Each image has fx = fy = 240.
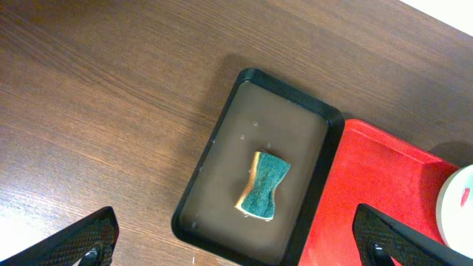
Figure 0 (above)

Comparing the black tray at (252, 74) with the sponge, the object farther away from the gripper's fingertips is the black tray.
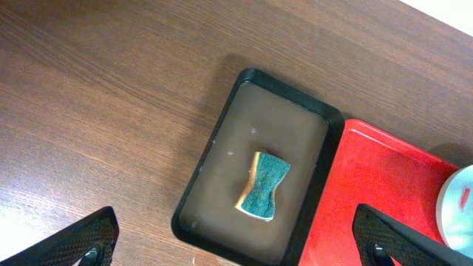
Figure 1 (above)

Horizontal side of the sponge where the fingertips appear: left
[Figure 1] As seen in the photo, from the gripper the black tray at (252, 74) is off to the right.
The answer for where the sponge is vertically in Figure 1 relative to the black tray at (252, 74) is down.
